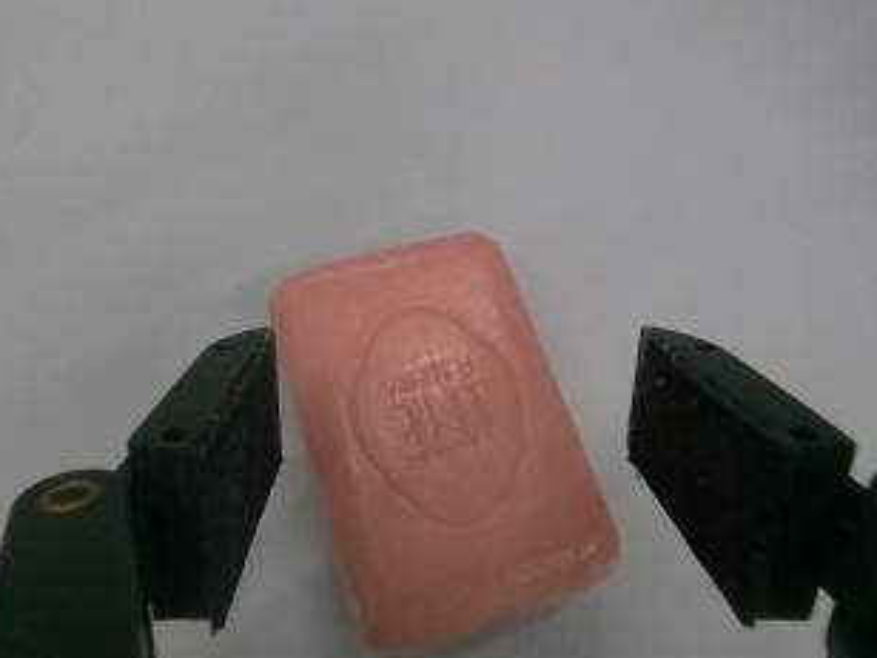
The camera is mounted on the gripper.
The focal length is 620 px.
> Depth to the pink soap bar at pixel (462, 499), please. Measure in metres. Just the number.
0.117
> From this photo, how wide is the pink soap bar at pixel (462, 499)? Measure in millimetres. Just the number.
51
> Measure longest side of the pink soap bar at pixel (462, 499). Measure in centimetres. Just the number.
7.6
